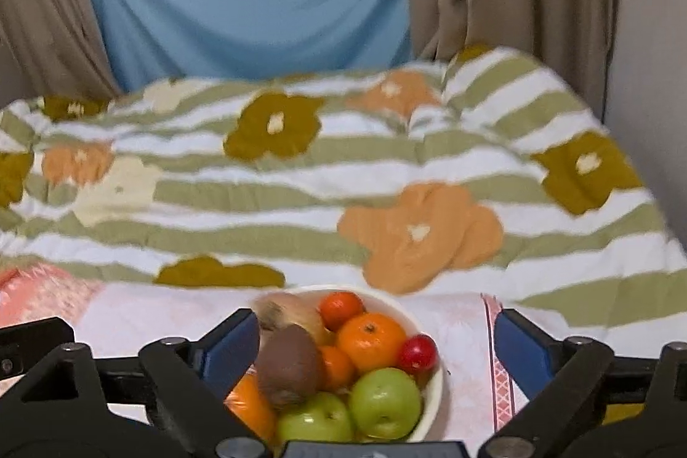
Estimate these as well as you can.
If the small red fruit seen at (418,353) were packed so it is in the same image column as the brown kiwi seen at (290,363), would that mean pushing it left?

yes

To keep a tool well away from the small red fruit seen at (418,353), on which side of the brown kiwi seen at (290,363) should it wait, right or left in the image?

left

